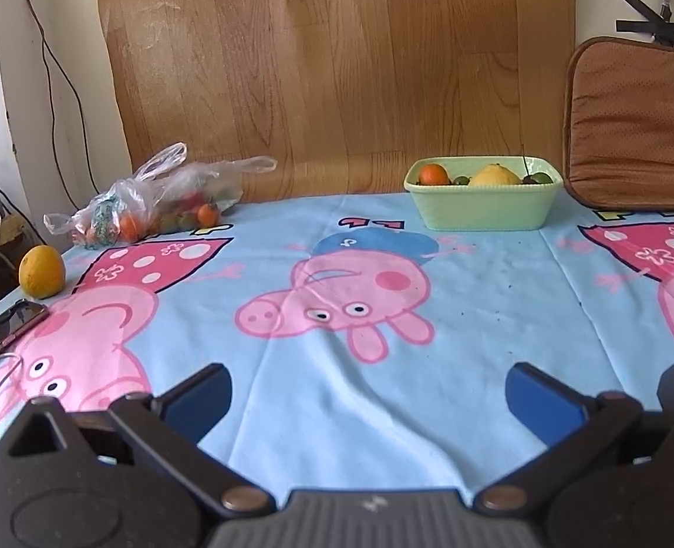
From the camera's viewpoint, is the point at 243,384 closer in than the point at 192,201?
yes
Depth estimate for the point at 143,140, please. Answer in metres.
0.721 metres
Which one is farther, camera-wise: the point at 276,36 or the point at 512,183?
the point at 276,36
The point at 361,231 is how far from the camera in metres?
0.489 metres
Work out how far the point at 27,440 is from the camera's viewpoint. Answer in metres.
0.074 metres
